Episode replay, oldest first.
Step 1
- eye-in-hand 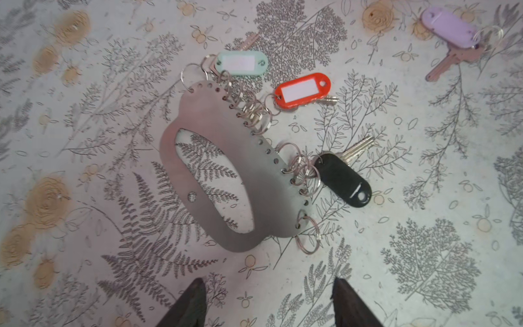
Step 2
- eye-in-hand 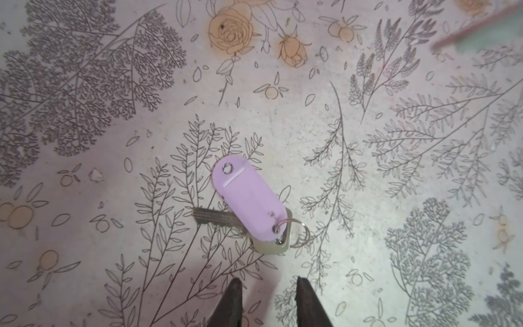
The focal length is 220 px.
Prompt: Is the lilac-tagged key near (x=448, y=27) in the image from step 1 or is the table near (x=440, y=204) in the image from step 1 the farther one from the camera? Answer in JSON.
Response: {"estimate": "lilac-tagged key"}

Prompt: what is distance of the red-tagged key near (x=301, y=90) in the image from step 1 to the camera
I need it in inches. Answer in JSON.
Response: {"estimate_in": 7.3}

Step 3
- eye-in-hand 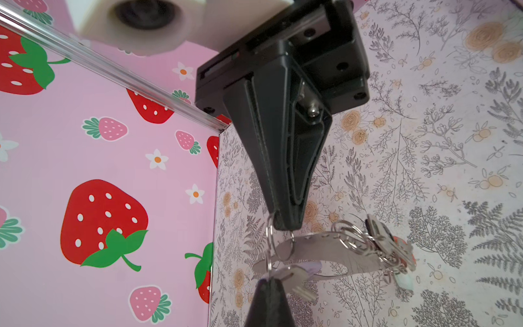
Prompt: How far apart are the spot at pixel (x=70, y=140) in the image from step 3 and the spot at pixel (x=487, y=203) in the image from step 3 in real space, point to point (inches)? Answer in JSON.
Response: {"estimate_in": 30.6}

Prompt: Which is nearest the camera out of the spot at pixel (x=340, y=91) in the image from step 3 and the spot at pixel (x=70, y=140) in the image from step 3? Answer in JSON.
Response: {"estimate": "spot at pixel (x=340, y=91) in the image from step 3"}

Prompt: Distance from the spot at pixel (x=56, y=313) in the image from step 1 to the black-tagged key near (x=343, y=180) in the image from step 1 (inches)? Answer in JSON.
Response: {"estimate_in": 9.8}

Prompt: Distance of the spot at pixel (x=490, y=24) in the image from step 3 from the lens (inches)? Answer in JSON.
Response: {"estimate_in": 11.4}

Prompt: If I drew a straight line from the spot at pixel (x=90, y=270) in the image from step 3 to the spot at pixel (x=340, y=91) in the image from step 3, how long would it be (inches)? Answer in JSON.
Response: {"estimate_in": 22.9}

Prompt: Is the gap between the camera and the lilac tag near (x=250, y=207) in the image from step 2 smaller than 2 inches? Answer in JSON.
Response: {"estimate": false}

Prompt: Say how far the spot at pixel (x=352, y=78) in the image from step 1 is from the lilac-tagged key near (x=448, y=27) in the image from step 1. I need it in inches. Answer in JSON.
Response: {"estimate_in": 3.5}

